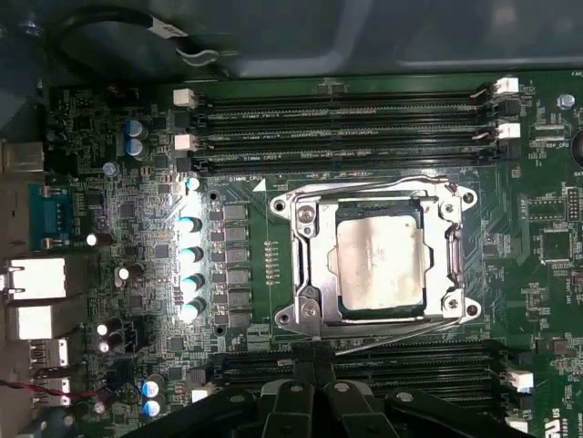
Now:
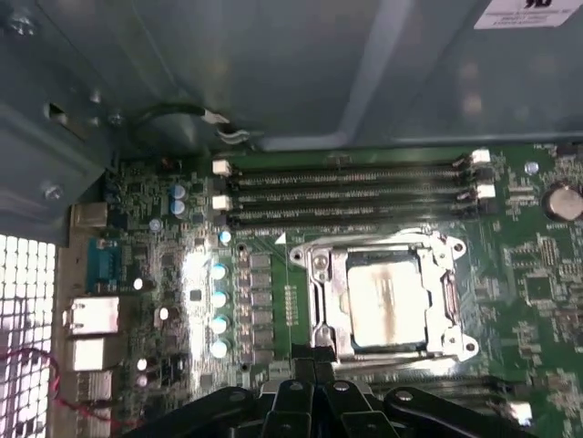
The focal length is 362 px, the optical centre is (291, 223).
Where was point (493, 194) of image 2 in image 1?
[517, 135]
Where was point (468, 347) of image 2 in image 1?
[470, 310]
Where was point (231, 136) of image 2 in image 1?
[195, 56]
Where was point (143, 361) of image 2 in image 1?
[102, 327]
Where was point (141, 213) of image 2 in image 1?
[93, 155]
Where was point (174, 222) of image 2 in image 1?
[133, 165]
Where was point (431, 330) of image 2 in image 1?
[430, 292]
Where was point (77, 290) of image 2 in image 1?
[19, 248]
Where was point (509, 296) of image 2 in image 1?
[522, 253]
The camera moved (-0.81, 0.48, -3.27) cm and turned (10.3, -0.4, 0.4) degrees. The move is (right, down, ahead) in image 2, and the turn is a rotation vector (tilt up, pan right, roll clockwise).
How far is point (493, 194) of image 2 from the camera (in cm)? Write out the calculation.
Same point in image 1: (517, 135)
Lens distortion: small
With the camera's turn undone = (517, 135) rotated by (-10.3, 0.4, -0.4) degrees = (514, 200)
Shift in x = 514 - 493 = 21 px
Pixels from centre = 514 - 291 = 223 px
Depth = (focal length × move right - pixels from centre × move ahead) / shift = (362 × (-0.81) - 223 × (-3.27)) / 21 = (-293.22 - (-729.21)) / 21 = 435.99 / 21 = 20.8 cm
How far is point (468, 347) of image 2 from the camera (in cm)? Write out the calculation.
Same point in image 1: (470, 310)
Lens distortion: small
With the camera's turn undone = (470, 310) rotated by (-10.3, 0.4, -0.4) degrees = (485, 382)
Shift in y = 382 - 347 = 35 px
Pixels from centre = 382 - 223 = 159 px
Depth = (focal length × move down - pixels from centre × move ahead) / shift = (362 × 0.48 - 159 × (-3.27)) / 35 = (173.76 - (-519.93)) / 35 = 693.69 / 35 = 19.8 cm
